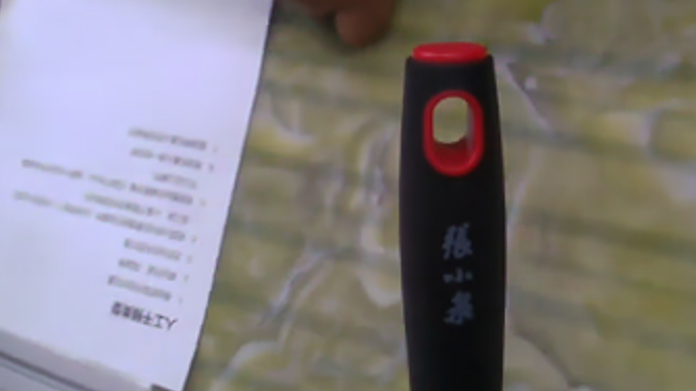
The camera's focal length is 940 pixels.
The z-distance from the camera to the point at (x=181, y=61) is 582 mm.
Depth-wise, of the point at (x=356, y=196) and the point at (x=622, y=3), the nearer is the point at (x=622, y=3).
Taking depth into account, the point at (x=364, y=356) and the point at (x=102, y=346) are 181 mm apart.
